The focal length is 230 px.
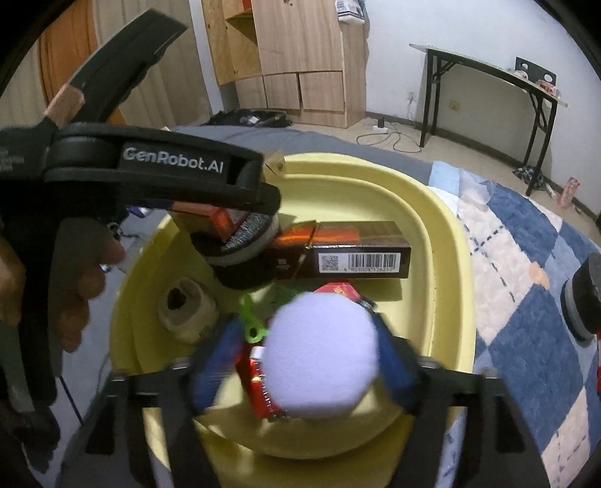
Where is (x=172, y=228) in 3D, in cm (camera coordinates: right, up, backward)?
(-12.0, 2.5, -18.8)

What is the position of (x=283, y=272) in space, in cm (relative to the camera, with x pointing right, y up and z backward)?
(-1.3, -1.1, -14.9)

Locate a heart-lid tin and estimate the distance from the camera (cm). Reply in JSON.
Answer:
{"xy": [188, 312], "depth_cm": 13.4}

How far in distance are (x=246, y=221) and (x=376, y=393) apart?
12.9cm

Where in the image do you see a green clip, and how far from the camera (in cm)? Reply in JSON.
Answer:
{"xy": [252, 323], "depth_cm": 11.2}

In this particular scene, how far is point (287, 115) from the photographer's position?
1.654m

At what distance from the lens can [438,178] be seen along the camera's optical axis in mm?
214

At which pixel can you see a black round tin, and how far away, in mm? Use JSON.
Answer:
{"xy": [244, 248], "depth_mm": 137}

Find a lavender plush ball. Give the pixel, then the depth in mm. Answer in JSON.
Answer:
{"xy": [319, 353], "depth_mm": 89}

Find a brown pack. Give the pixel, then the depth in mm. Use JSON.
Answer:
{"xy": [353, 252], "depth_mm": 132}

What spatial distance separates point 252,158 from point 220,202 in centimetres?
2.1

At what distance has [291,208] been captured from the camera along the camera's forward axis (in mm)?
220

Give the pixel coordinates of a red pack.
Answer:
(263, 387)

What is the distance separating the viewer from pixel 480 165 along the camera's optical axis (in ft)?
3.647

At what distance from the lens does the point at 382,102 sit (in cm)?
152.4

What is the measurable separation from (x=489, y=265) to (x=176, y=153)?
220 millimetres

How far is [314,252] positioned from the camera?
13.6cm

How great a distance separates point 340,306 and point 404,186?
0.429 feet

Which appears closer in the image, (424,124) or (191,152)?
(191,152)

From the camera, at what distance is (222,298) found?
165 mm

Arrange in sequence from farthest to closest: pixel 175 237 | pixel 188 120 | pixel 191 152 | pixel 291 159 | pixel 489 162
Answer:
pixel 188 120, pixel 489 162, pixel 291 159, pixel 175 237, pixel 191 152

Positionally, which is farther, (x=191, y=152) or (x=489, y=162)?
(x=489, y=162)

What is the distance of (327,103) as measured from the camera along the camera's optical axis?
4.634 ft
